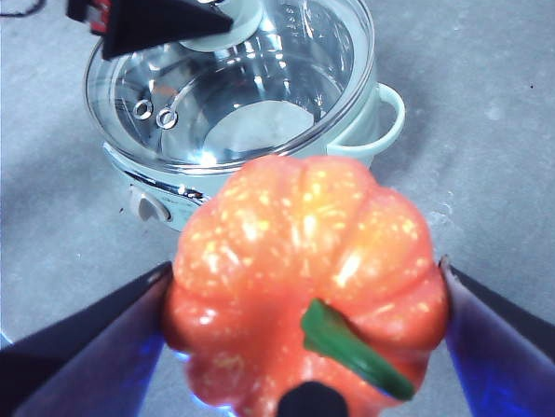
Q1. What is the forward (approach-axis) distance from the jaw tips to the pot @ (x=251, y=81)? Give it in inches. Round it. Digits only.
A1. 15

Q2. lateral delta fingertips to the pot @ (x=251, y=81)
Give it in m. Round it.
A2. left 0.06

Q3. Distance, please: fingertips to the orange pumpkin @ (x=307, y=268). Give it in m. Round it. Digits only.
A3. 0.03

